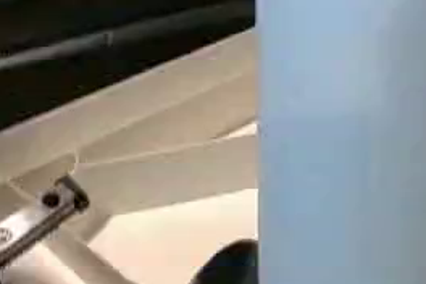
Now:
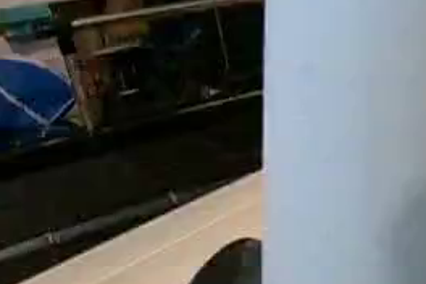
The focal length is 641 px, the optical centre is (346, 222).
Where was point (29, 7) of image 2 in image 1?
out of view
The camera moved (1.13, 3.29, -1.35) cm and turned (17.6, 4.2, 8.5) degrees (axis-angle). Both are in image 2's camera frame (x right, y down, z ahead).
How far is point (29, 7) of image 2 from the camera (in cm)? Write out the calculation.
Match in image 1: out of view, so can't triangulate
Depth by eye ≈ 157.4 cm
